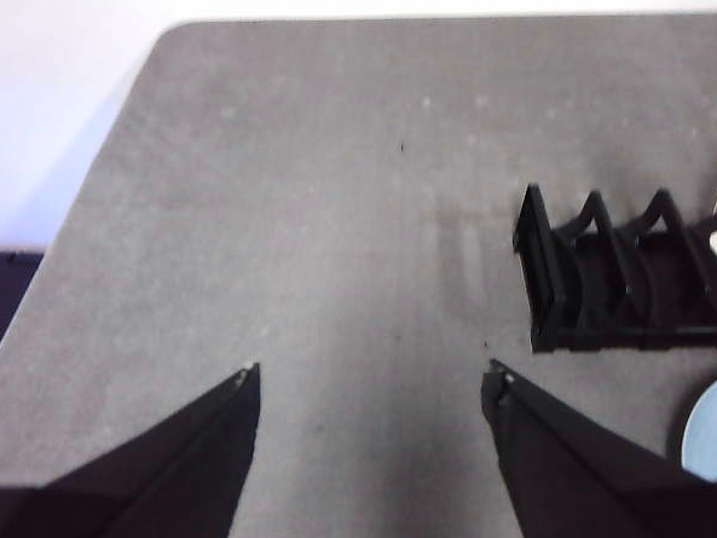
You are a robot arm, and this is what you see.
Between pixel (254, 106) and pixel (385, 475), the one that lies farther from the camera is pixel (254, 106).
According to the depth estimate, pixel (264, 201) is 0.570 m from the camera.
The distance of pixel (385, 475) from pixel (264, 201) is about 0.304 m.
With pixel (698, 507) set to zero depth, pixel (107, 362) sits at 0.404 m.
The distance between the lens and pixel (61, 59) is 0.796 m.
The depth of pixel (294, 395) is 0.435 m.
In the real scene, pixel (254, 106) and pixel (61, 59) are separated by 0.338 m, point to point.
